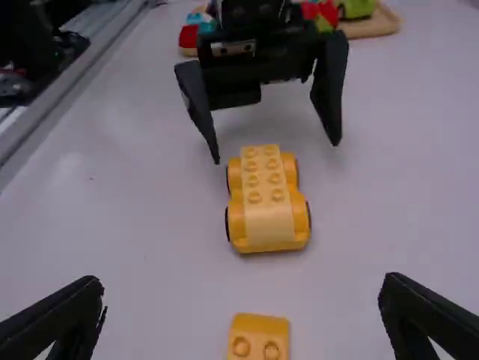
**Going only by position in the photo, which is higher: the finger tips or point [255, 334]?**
In the photo, the finger tips appear higher than point [255, 334].

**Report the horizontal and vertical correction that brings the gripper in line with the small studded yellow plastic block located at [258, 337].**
I'd say 0.9 centimeters right and 7.0 centimeters down.

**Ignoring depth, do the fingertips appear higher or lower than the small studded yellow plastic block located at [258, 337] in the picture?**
The fingertips are higher in the picture.

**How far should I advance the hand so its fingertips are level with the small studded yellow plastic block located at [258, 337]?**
3.5 centimeters or so.

